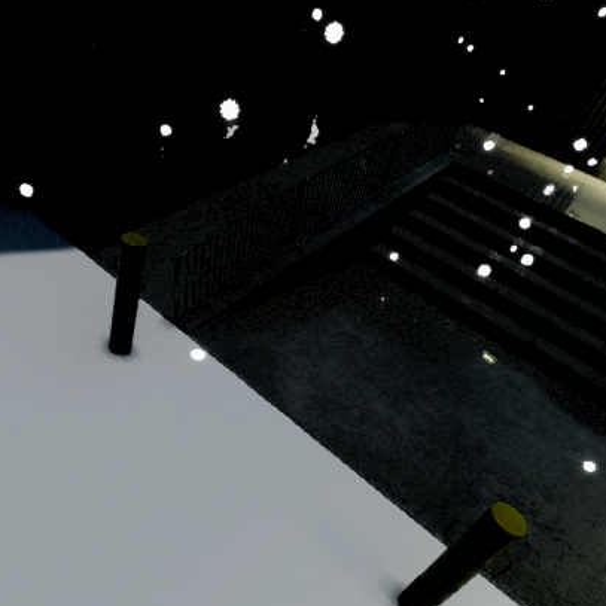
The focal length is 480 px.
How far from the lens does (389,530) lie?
370cm

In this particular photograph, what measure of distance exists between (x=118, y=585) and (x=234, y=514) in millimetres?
945

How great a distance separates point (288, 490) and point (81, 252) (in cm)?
372

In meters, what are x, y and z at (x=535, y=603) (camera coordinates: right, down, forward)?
(1.84, 2.42, 3.70)

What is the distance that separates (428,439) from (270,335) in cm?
206

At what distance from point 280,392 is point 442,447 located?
1779 millimetres

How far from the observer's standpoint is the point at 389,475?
432 centimetres

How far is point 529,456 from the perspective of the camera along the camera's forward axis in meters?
5.31

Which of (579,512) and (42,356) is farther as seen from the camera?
(579,512)

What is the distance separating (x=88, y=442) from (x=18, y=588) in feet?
3.70

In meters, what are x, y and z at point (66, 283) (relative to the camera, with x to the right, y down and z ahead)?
(-2.52, -0.19, 4.90)

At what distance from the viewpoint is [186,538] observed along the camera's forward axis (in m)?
3.04

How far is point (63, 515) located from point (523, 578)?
3.67m

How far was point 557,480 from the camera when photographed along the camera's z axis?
5130mm

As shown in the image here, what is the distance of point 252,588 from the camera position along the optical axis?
291 cm

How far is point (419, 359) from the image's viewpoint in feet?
20.4

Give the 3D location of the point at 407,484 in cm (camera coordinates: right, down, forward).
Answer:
(95, 169, 430)

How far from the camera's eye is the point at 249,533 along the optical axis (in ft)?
10.6

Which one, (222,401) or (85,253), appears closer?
(222,401)

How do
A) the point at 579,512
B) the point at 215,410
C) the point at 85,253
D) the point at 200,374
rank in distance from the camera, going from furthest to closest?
the point at 85,253
the point at 579,512
the point at 200,374
the point at 215,410

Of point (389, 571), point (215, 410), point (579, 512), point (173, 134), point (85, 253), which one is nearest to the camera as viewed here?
point (389, 571)

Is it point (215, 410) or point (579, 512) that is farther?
point (579, 512)

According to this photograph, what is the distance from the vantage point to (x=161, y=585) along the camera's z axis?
272 cm
